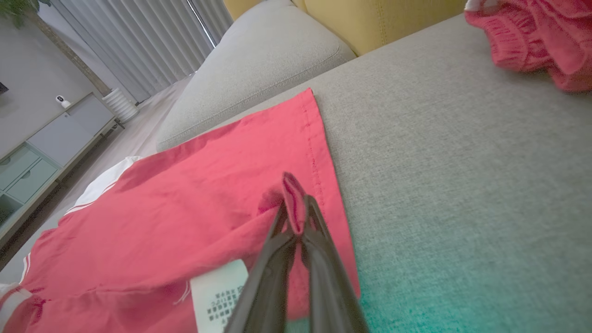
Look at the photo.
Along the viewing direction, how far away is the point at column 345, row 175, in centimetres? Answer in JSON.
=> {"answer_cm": 15.4}
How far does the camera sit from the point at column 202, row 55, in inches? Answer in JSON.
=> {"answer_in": 128.1}
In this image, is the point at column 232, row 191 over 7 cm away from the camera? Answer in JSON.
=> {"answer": true}
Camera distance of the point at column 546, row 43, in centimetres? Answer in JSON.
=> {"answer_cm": 12.3}
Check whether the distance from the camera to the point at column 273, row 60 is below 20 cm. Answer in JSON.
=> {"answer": false}
